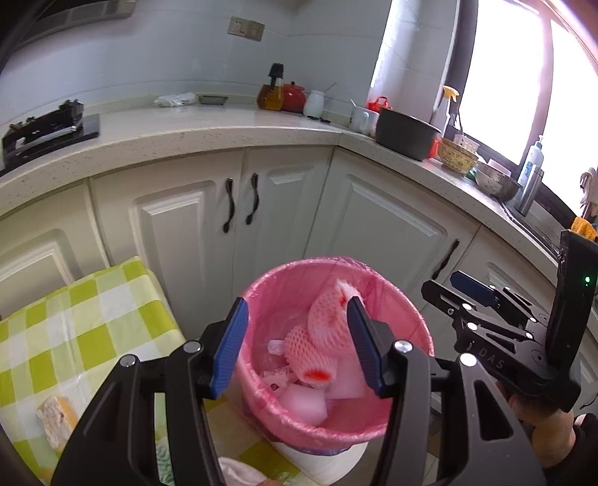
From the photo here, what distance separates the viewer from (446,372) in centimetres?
6.1

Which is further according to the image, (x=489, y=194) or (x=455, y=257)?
(x=489, y=194)

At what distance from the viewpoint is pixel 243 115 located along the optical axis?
1.574 feet

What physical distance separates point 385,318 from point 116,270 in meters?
0.437

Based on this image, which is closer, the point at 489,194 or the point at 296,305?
the point at 296,305

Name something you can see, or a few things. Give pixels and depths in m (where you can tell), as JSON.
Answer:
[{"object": "pink foam fruit net", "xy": [329, 318]}, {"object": "oil bottle", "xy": [271, 94], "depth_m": 0.679}, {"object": "dark pot", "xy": [406, 135], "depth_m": 0.482}, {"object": "pink plastic bag", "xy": [392, 299], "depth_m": 0.303}, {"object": "speckled kitchen tabletop", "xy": [187, 135], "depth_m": 0.286}, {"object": "red jar", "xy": [293, 97], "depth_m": 0.768}]

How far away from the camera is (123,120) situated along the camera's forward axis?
13.47 inches

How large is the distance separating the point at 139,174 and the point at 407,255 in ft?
2.067

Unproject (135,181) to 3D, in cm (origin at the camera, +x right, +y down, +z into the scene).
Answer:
(-25.5, -10.1, 28.5)

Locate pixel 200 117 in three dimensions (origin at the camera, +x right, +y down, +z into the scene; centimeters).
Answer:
(-20.5, -27.1, 39.7)

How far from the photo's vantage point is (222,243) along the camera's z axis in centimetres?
51.9

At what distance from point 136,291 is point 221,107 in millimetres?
622

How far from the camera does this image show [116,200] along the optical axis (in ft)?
0.895

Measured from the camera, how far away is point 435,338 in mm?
572

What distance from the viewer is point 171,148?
0.914 feet

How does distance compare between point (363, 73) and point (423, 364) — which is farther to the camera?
point (363, 73)

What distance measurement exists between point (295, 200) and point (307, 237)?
198mm

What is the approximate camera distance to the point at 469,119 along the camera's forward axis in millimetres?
797
